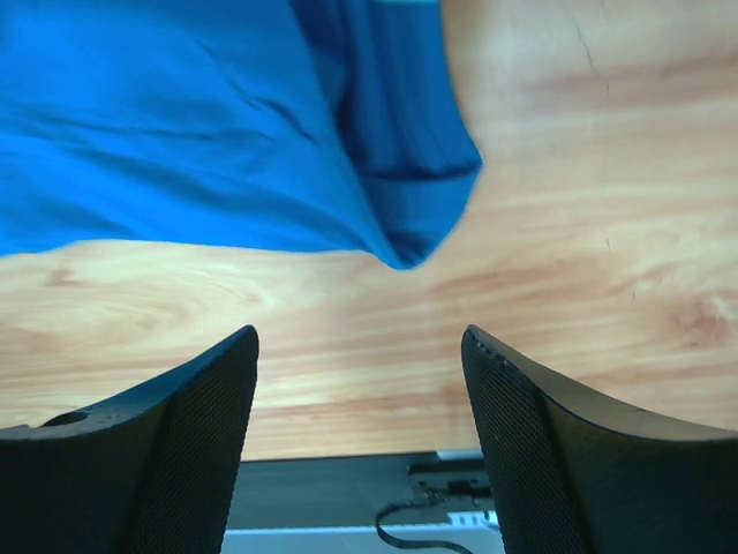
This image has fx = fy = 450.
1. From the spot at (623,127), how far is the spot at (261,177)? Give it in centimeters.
About 14.6 centimeters apart.
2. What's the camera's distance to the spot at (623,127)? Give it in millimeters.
Maybe 177 millimeters.
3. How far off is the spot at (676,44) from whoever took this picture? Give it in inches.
Somewhere near 6.2 inches.
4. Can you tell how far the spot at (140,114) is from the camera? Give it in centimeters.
It's about 17.2 centimeters away.
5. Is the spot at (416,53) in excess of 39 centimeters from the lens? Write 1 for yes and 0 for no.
0
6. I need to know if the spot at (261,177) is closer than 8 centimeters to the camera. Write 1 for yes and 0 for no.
0
